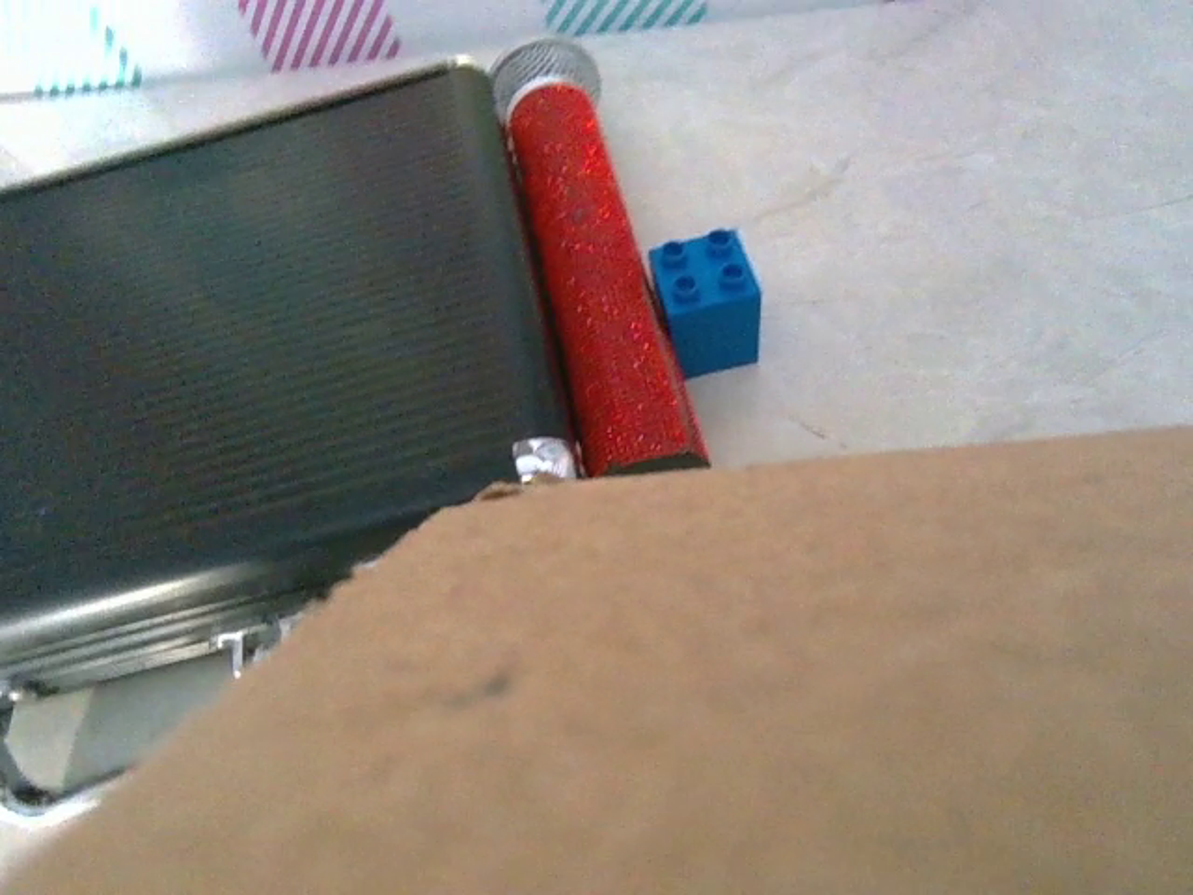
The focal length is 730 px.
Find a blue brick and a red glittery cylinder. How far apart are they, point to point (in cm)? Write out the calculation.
Blue brick: at (705, 284), depth ≈ 24.3 cm
Red glittery cylinder: at (636, 418), depth ≈ 22.2 cm
Offset across the image ≈ 5.2 cm
Depth offset = 24.3 - 22.2 = 2.1 cm
Straight-line distance = sqrt(offset across the image^2 + depth offset^2) = sqrt(5.2^2 + 2.1^2) = 5.6 cm
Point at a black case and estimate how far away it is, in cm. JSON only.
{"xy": [274, 340], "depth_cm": 22.2}
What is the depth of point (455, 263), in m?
0.226
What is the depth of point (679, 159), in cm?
33.3
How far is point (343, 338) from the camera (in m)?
0.218
